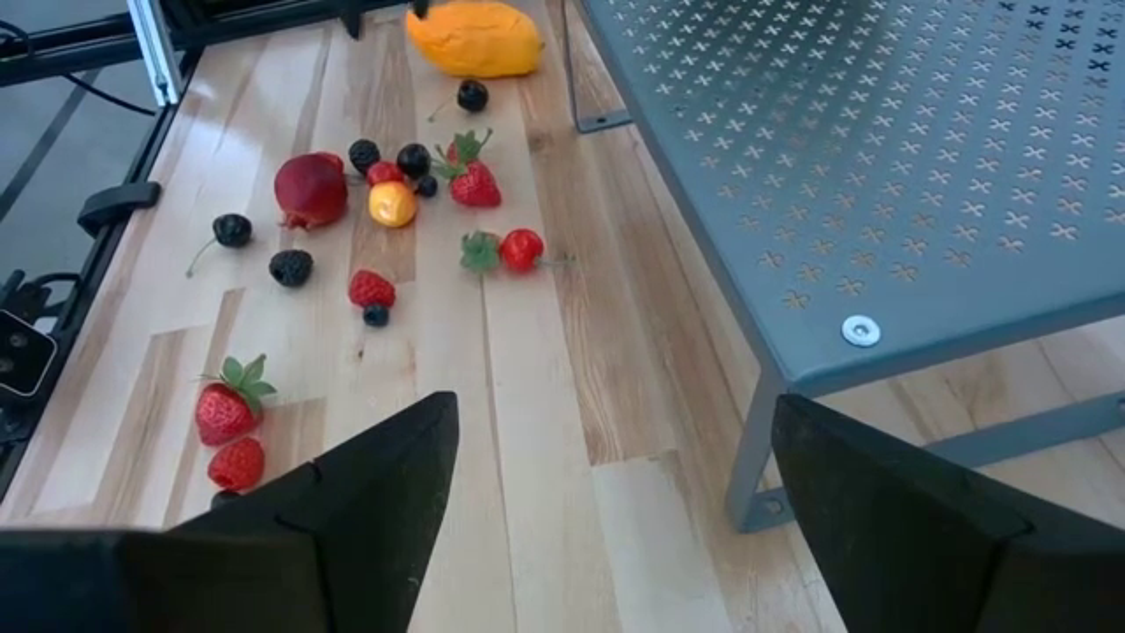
**Between the small red strawberry at (236, 466) and the image centre, which has the smaller pixel x-coordinate, the object or the centre?**
the object

**If you scatter-plot the objects' pixel coordinates on matplotlib's default y-up axes without inverting them, which of the small red strawberry at (236, 466) or the small orange round fruit at (392, 204) is plotted lower?**
the small orange round fruit

**Splitting the photo down the middle, which half would be safe to throw away if the small red strawberry at (236, 466) is needed, left or right?**
right

